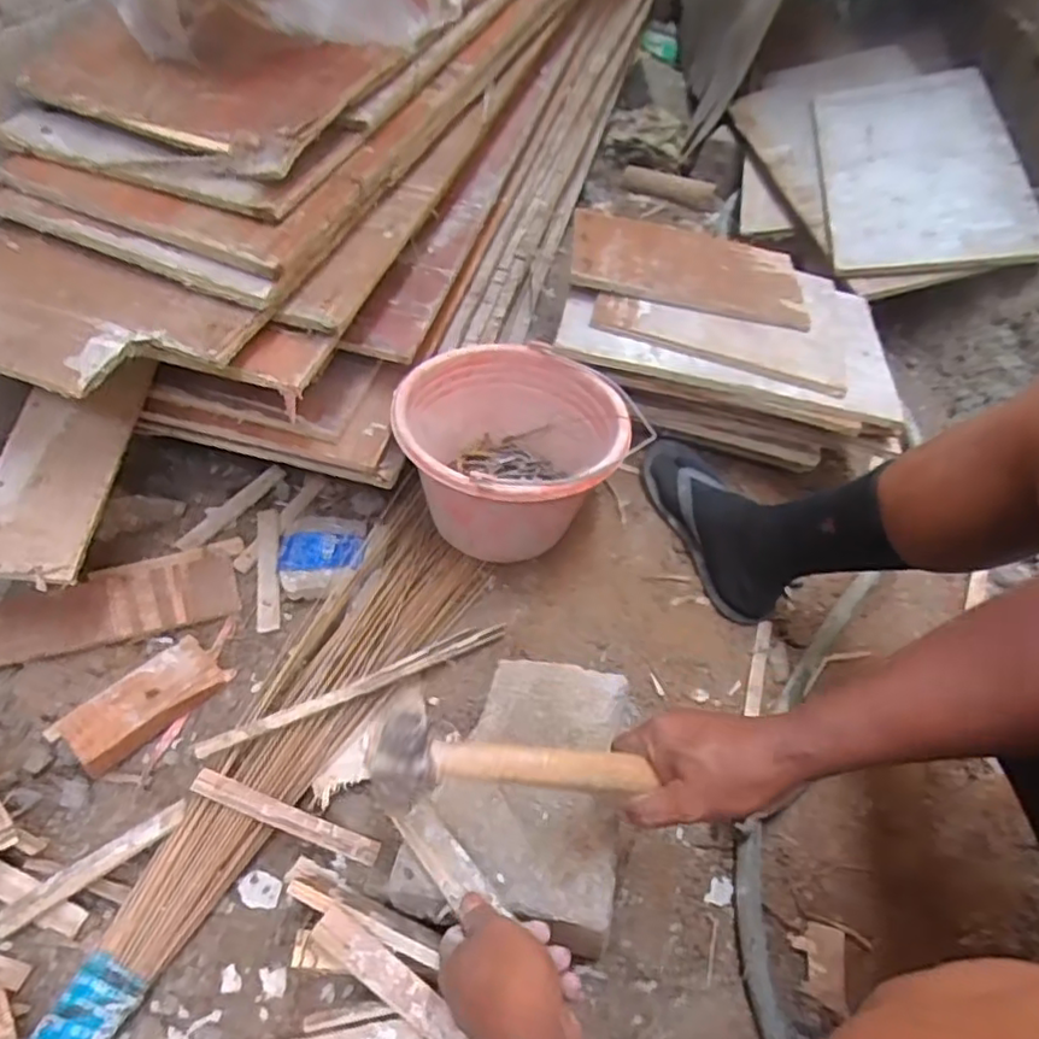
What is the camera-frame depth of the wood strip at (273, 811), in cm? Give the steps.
Edge pixels: (195, 779), (377, 857)
Real size across the view ≈ 16.7 cm
Size in the image = sqrt((377 - 195)^2 + (857 - 779)^2) = 198 px
Focal length ≈ 730 px
Distance from the camera = focal length * real size / size in the image = 730 * 16.7 / 198 = 61.6 cm
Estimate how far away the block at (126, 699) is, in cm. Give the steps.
Edge pixels: (73, 755), (215, 652)
Real size across the view ≈ 17.1 cm
Size in the image = sqrt((215 - 73)^2 + (755 - 652)^2) = 175 px
Distance from the camera = focal length * real size / size in the image = 730 * 17.1 / 175 = 71.3 cm
